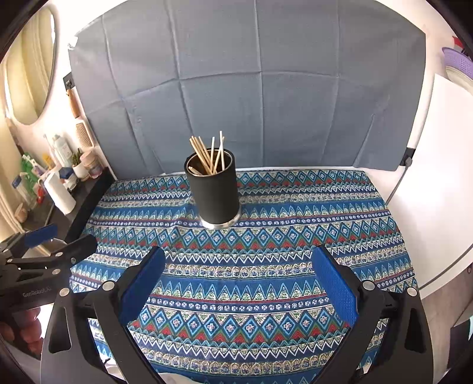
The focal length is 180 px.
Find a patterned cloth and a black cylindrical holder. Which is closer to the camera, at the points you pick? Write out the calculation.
Patterned cloth: at (239, 307), depth: about 31.5 cm
Black cylindrical holder: at (214, 192), depth: about 37.7 cm
Depths: 31.5 < 37.7
Closer: patterned cloth
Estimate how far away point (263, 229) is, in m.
0.44
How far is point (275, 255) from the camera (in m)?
0.39
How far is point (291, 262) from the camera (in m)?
0.37
